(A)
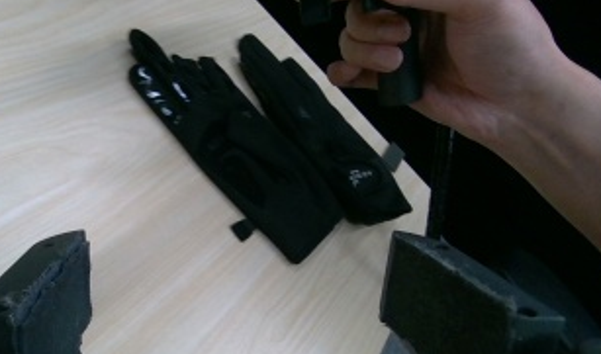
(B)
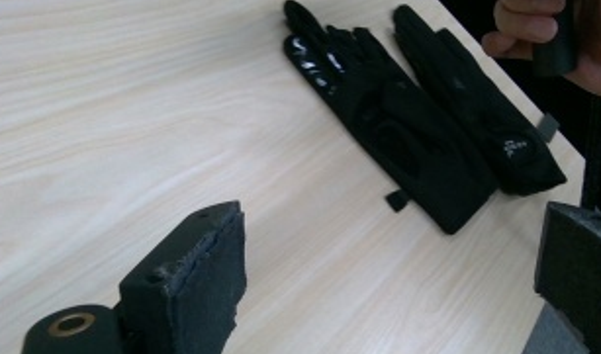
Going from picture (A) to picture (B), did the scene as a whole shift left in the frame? no
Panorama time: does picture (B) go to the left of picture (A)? yes
